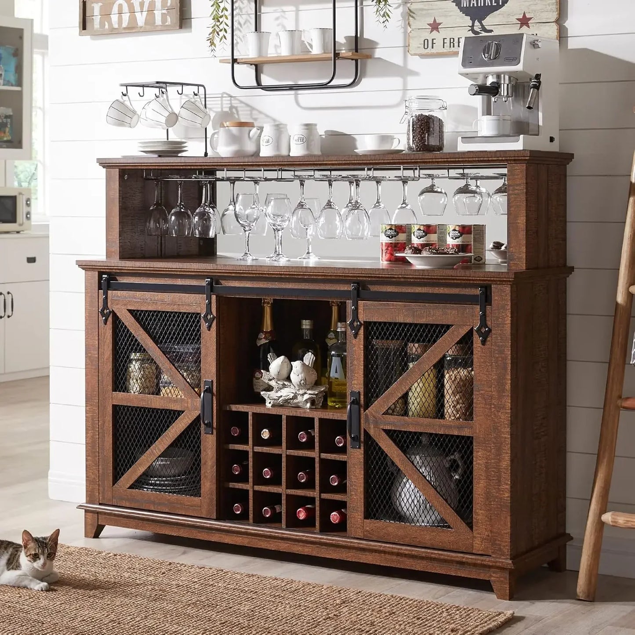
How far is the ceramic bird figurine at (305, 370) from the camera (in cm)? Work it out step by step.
Endpoints: (308, 351), (308, 389)
Physical size ≈ 13.1 cm
Apparent size = 389 - 351 = 38 px
Focal length ≈ 1130 px
Depth = focal length × physical size / apparent size = 1130 × 13.1 / 38 = 389.6 cm
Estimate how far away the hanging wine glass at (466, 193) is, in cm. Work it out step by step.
Endpoints: (467, 174), (467, 215)
Physical size ≈ 14.1 cm
Apparent size = 215 - 174 = 41 px
Depth = focal length × physical size / apparent size = 1130 × 14.1 / 41 = 388.6 cm
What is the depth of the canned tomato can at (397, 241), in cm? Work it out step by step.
Endpoints: (395, 224), (395, 262)
Physical size ≈ 13.1 cm
Apparent size = 262 - 224 = 38 px
Depth = focal length × physical size / apparent size = 1130 × 13.1 / 38 = 389.6 cm
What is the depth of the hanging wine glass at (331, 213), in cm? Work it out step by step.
Endpoints: (329, 179), (329, 239)
Physical size ≈ 20.7 cm
Apparent size = 239 - 179 = 60 px
Depth = focal length × physical size / apparent size = 1130 × 20.7 / 60 = 389.9 cm
